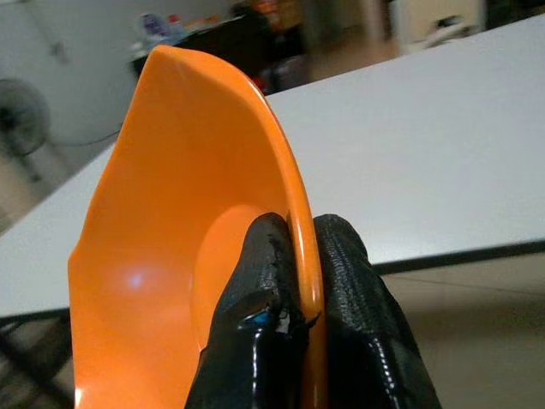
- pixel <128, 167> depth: 16.7 centimeters.
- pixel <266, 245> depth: 7.0 centimeters.
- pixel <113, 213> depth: 18.3 centimeters.
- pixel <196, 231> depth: 17.7 centimeters.
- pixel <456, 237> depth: 28.3 centimeters.
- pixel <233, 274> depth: 6.9 centimeters.
